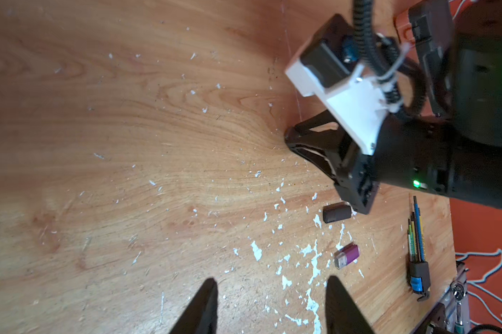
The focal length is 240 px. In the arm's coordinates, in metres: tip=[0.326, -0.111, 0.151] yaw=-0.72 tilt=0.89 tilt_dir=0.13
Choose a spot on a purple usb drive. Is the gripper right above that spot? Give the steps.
Purple usb drive: at (347, 255)
Where the gripper would land: (173, 240)
Gap right in the picture ~ 0.232 m
Gap up in the picture ~ -0.044 m
Picture right, in the arm's axes = (cos(yaw), sin(yaw)) = (cos(-0.72), sin(-0.72)) = (0.752, -0.659)
Picture up, in the arm's axes = (-sin(yaw), cos(yaw)) = (0.659, 0.752)
Move = gap right * picture right + gap up * picture up = 0.232 * (0.752, -0.659) + (-0.044) * (0.659, 0.752) = (0.145, -0.186) m
Goal = tip + move = (0.326, -0.111) + (0.145, -0.186) = (0.471, -0.297) m
Distance to move = sqrt(0.145**2 + (-0.186)**2) = 0.236 m
Lined up (within 0.02 m)? 0.236 >= 0.02, so no
